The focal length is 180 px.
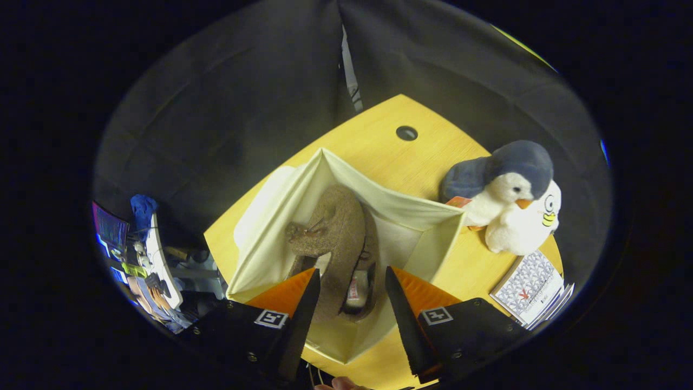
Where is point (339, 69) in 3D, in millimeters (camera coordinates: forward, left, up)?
(530, 52, 622)

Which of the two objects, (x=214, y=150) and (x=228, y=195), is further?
(x=228, y=195)

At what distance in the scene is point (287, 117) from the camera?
24.97 inches

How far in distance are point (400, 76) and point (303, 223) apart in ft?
1.987

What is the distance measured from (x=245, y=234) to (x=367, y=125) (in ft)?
1.472

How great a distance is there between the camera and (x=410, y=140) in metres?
0.396

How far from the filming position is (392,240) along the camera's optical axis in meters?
0.319

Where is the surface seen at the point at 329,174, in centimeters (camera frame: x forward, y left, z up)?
(24.7, 3.1, 4.4)

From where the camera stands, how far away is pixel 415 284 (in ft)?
0.355

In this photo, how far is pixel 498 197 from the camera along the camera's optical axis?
18.5cm

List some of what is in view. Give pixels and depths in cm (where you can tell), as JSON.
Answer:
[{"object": "open cream-coloured fabric storage box", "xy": [282, 216], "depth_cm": 20.3}, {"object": "grey-and-white plush penguin toy", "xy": [506, 190]}, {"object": "light yellow wooden table", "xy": [390, 157], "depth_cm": 38.9}, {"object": "brown suede-like shoe", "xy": [338, 233]}]

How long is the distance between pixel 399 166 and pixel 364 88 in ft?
1.983

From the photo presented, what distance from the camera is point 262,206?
39.3 centimetres

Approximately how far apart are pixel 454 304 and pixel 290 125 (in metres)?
0.827

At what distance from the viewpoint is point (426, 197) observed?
13.37 inches

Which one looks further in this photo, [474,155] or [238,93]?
[238,93]

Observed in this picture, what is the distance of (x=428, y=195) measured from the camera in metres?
0.341

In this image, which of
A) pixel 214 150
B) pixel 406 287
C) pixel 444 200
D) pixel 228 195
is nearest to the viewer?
pixel 406 287
